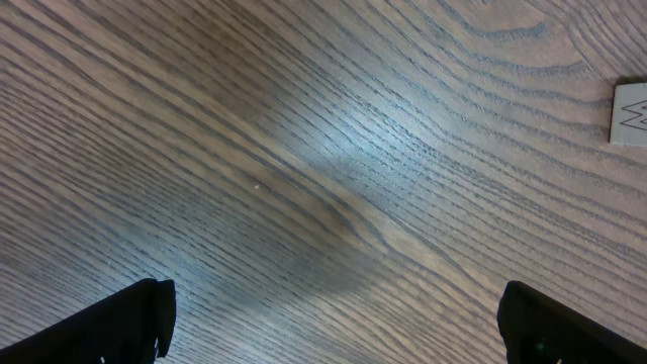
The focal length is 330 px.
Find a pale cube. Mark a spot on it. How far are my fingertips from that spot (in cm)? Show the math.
Where the fingertips would meet: at (321, 299), depth: about 9.5 cm
Pale cube: at (629, 113), depth: about 16.4 cm
Ahead = object depth - fingertip depth = 16.4 - 9.5 = 6.9 cm
Right of the fingertips: about 15.5 cm
Down from the fingertips: about -6.9 cm
Total distance = sqrt(ahead^2 + right^2 + down^2) = sqrt(6.9^2 + 15.5^2 + (-6.9)^2) = 18.3 cm
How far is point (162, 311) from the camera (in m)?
0.092
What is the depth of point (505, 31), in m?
0.158
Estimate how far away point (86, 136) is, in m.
0.142
